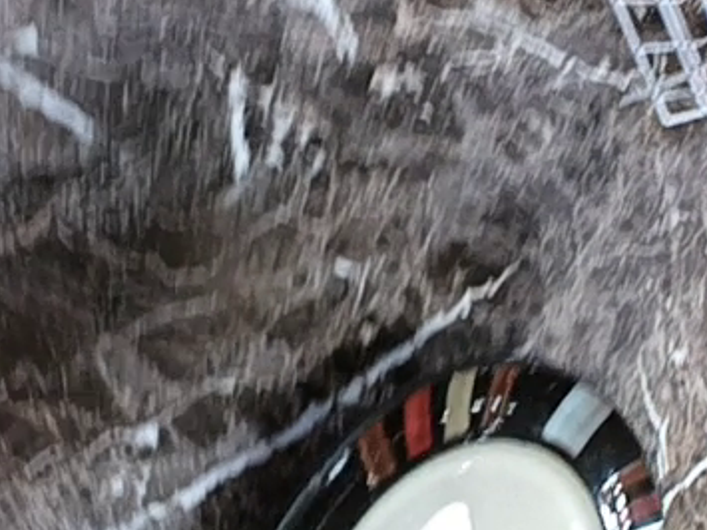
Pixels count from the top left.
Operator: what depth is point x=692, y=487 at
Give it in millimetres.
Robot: The camera is 347 mm from point x=692, y=487.
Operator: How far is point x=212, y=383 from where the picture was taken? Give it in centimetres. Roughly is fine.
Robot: 22 cm or so.
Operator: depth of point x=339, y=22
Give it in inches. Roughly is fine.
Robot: Estimated at 11 in.
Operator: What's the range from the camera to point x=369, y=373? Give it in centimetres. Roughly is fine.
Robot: It's about 25 cm away.
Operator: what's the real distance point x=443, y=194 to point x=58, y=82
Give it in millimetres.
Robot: Best guess: 158 mm.
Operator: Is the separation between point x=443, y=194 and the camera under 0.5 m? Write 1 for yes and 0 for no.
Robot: 1
